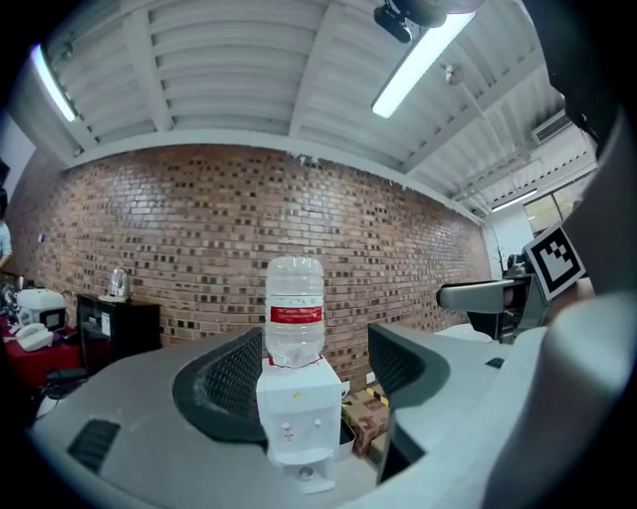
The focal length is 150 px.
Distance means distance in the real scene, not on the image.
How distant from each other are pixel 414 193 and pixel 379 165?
0.656m

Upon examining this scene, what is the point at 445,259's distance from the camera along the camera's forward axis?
5.754 ft

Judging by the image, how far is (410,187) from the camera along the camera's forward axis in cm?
182.8

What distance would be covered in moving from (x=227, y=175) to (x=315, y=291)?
3.835ft

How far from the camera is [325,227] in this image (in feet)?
3.989

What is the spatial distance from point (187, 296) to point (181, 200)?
2.361 feet

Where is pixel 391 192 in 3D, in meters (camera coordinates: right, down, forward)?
(0.900, -0.740, 1.638)

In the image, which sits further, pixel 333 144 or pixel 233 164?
pixel 333 144

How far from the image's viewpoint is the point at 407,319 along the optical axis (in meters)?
1.292

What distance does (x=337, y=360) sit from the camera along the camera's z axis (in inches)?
39.14

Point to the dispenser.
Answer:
[297,413]

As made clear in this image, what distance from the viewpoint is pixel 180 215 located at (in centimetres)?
85.5

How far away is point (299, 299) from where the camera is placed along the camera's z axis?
20.27 inches

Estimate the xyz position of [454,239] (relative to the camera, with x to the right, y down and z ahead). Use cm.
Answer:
(231.5, -24.0, 201.4)

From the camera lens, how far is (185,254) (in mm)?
824

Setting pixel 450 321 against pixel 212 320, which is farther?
pixel 450 321

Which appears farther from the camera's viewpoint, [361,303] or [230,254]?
[361,303]

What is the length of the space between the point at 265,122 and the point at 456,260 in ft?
10.640
